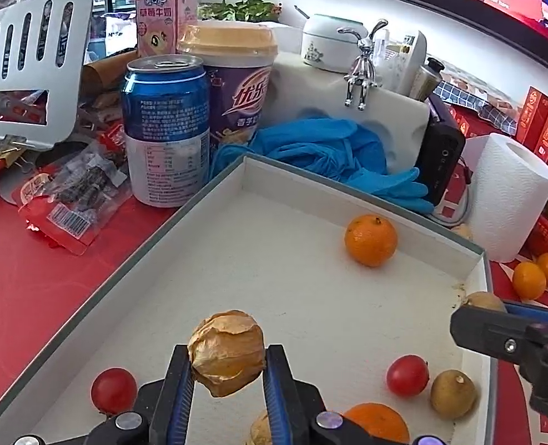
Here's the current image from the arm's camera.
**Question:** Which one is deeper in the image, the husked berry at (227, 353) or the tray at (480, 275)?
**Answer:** Of the tray at (480, 275) and the husked berry at (227, 353), the one with the larger depth is the tray.

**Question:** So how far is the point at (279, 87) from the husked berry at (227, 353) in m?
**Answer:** The segment joining the point at (279, 87) and the husked berry at (227, 353) has a length of 0.257 metres.

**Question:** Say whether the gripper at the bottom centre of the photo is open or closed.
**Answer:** Closed around an object

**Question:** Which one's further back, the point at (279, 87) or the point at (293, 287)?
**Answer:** Between the point at (279, 87) and the point at (293, 287), the one lying at greater depth is the point at (279, 87).

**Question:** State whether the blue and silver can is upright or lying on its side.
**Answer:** Upright

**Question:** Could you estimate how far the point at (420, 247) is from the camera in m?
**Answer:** Measured from the camera, the point at (420, 247) is 0.245 metres away.

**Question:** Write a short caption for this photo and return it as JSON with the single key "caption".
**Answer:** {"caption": "A robot gripper holds a round golden-brown object over a white tray with small fruits, on a cluttered red table."}

